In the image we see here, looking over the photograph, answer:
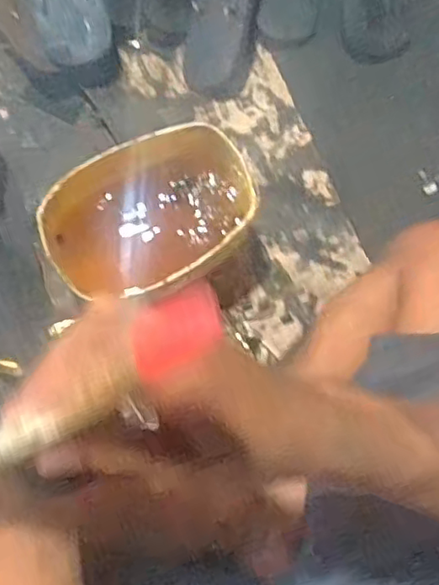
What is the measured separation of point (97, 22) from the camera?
0.621 m

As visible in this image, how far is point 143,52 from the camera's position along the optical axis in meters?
0.686

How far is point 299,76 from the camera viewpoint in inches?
27.20

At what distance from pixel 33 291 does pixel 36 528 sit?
0.423 feet

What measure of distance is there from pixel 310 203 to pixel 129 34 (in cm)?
27.5

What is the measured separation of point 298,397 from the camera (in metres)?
0.300

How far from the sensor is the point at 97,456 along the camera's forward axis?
26.8 cm

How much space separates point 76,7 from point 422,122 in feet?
1.265

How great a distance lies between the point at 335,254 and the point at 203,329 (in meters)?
0.406

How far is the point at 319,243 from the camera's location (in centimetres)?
66.2

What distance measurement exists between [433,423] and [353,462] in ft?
0.148

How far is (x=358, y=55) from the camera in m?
0.685

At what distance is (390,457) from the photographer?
0.996 feet

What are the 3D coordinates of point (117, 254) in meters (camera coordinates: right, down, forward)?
(-0.102, -0.038, 0.597)

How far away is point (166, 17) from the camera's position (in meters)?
0.660

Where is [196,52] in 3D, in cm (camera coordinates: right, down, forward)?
(-2.7, -26.3, 66.8)

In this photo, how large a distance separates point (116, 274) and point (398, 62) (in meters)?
0.379

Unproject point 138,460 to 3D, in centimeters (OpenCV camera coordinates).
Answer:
(-3.7, 7.4, 27.4)
